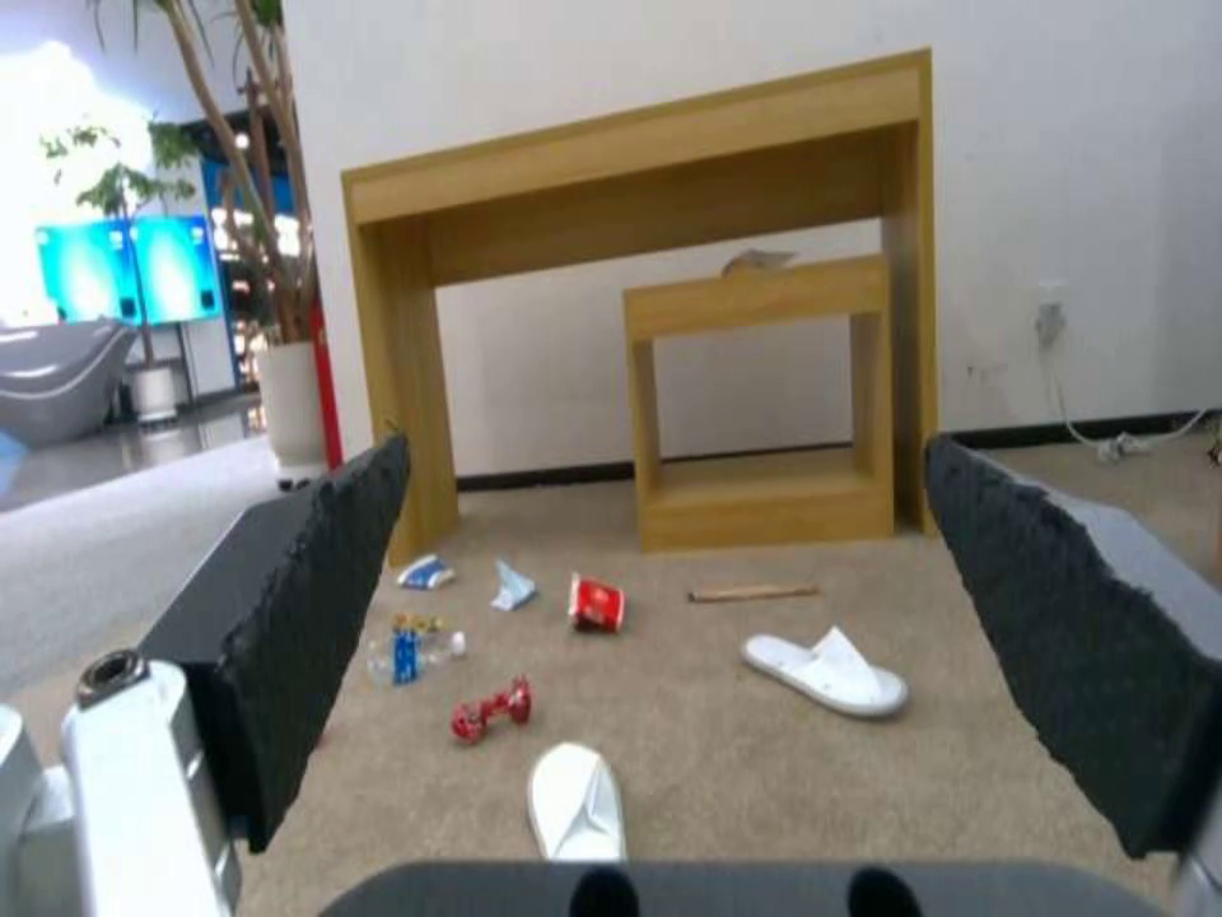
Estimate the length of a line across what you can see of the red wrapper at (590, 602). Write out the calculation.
Actual span ≈ 11.1 cm
Edges: (569, 600), (626, 607)
Apparent span = √((626 - 569)² + (607 - 600)²) = 57 px
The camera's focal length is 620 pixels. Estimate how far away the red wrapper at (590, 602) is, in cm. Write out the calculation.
Depth = focal length × actual span / apparent span = 620 × 11.1 / 57 = 120.7 cm
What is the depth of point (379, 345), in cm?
160.2
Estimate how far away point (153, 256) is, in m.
6.490
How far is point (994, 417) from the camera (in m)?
1.901
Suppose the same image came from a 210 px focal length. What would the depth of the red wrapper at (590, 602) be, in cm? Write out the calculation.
Depth = focal length × actual span / apparent span = 210 × 11.1 / 57 = 40.9 cm
